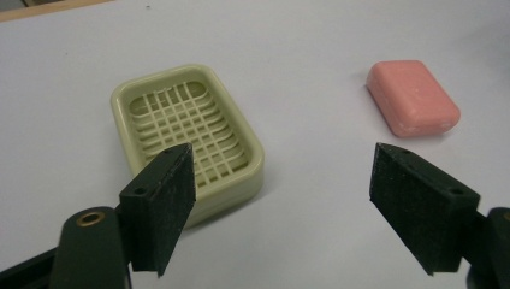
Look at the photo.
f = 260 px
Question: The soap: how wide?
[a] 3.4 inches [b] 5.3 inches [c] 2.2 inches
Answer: c

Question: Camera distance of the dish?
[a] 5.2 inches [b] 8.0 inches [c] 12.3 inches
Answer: b

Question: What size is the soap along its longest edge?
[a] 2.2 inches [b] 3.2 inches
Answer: b

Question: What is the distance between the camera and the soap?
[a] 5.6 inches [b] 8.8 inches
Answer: b

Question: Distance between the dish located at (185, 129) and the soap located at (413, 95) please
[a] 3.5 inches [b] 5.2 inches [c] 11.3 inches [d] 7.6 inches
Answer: d

